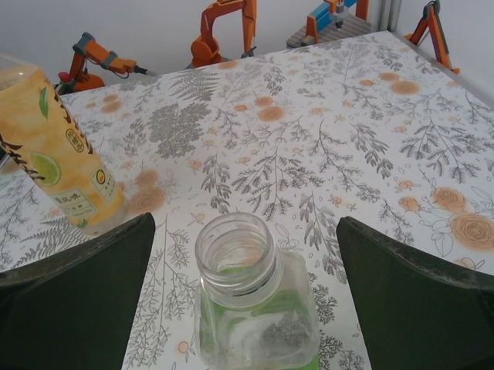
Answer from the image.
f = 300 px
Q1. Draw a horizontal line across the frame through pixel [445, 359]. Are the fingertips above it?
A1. yes

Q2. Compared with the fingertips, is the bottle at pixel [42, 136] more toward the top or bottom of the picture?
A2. top

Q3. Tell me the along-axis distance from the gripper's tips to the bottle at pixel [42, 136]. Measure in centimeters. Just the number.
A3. 10.8

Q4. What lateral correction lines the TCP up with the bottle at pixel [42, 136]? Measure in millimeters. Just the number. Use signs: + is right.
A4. -170

